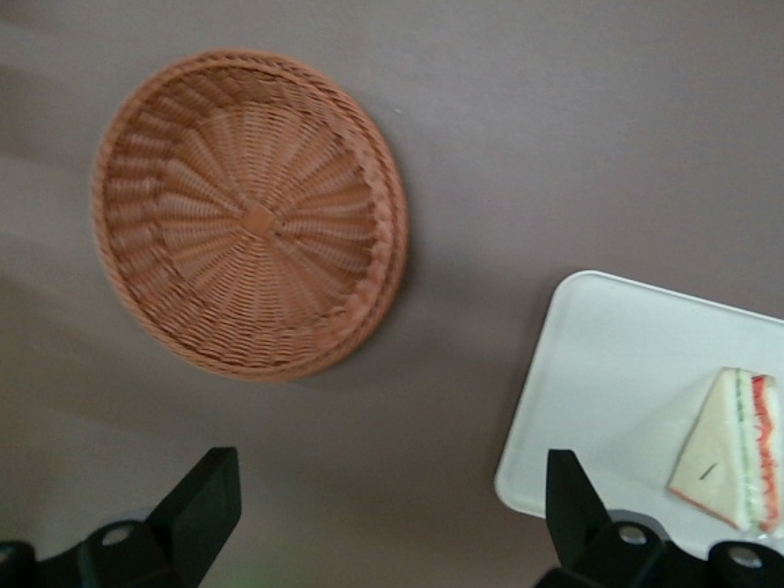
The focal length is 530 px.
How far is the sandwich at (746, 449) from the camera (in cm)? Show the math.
Actual size ≈ 13.4 cm
Opposite edges: (717, 517), (774, 388)
Size in the image = √((774 − 717)² + (517 − 388)²) = 141 px
Depth = focal length × actual size ÷ size in the image = 530 × 13.4 ÷ 141 = 50.4 cm
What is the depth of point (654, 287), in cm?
48.7
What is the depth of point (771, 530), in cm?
42.7
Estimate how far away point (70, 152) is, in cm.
51.9
